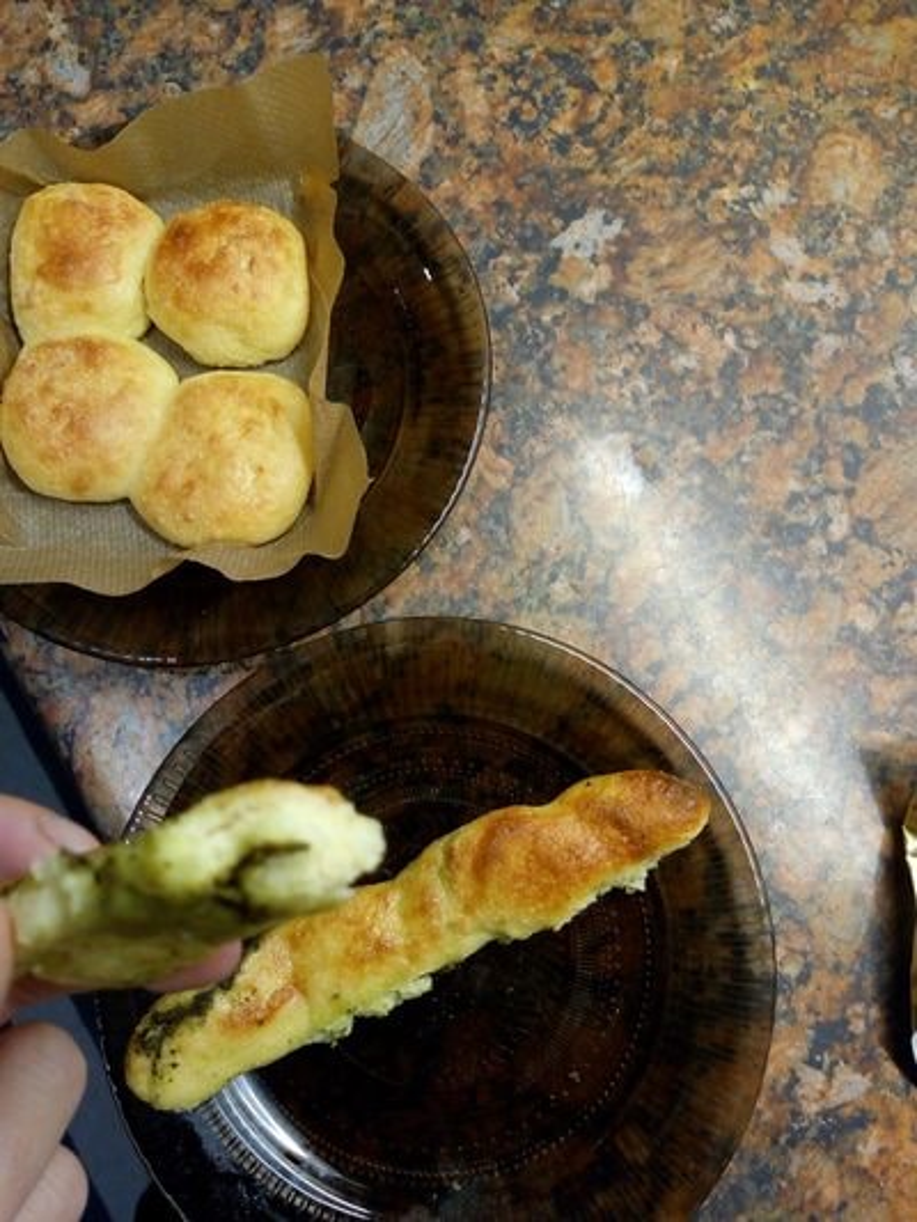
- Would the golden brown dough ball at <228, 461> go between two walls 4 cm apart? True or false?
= false
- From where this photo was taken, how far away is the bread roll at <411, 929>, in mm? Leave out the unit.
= 577
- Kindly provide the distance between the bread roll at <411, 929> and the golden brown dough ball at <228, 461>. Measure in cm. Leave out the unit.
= 16.0
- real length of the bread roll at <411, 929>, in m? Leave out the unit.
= 0.182
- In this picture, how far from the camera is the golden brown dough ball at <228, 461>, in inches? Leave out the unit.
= 24.9
